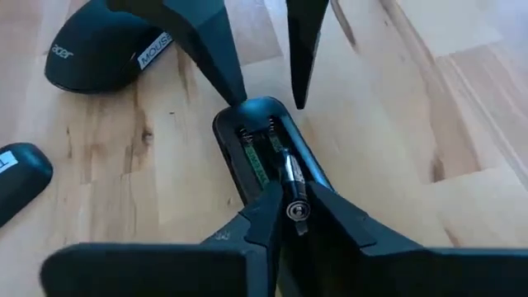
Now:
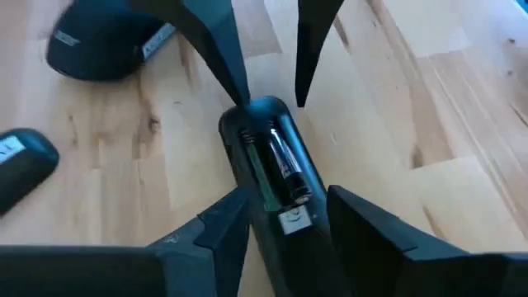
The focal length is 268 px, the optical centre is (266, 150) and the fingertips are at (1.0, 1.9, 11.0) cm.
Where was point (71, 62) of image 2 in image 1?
[66, 74]
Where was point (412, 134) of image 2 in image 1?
[430, 140]
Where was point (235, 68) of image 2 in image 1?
[227, 68]
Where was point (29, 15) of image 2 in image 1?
[37, 31]
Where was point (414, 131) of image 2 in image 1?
[433, 137]
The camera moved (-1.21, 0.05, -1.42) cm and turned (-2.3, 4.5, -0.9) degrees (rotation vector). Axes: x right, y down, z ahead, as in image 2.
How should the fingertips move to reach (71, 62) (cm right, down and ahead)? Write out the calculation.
In image 1: (66, 74)
Lens distortion: small
With the camera's turn undone = (66, 74) rotated by (2.3, -4.5, 0.9) degrees = (30, 53)
Parallax in x = 30 − 71 = -41 px
Pixels from centre = 30 − 266 = -236 px
Depth = (focal length × move right − pixels from centre × move ahead) / parallax = (268 × (-1.21) − (-236) × (-1.42)) / (-41) = (-324.28 − 335.12) / (-41) = -659.4 / (-41) = 16.1 cm
Right of the camera ≈ -11.9 cm
Down from the camera ≈ -5.4 cm
Offset = (right, down, depth) − fingertips = (-11.9, -5.4, 16.1) − (1.0, 1.9, 11.0) = (-12.9, -7.3, 5.1) cm
Would the fingertips close on that exact spot? no
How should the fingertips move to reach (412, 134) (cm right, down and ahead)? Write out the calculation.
In image 1: (430, 140)
Lens distortion: small
With the camera's turn undone = (430, 140) rotated by (2.3, -4.5, 0.9) degrees = (403, 132)
Parallax in x = 403 − 412 = -9 px, too small to triangulate
Depth by eye ≈ 15.6 cm
Right of the camera = (x − centre x) × depth / focal length = (412 − 266) × 15.6 / 268 = 8.5 cm
Down from the camera = (y − centre y) × depth / focal length = (134 − 150) × 15.6 / 268 = -0.9 cm
Offset = (right, down, depth) − fingertips = (8.5, -0.9, 15.6) − (1.0, 1.9, 11.0) = (7.5, -2.8, 4.6) cm
Would the fingertips close on that exact spot? no
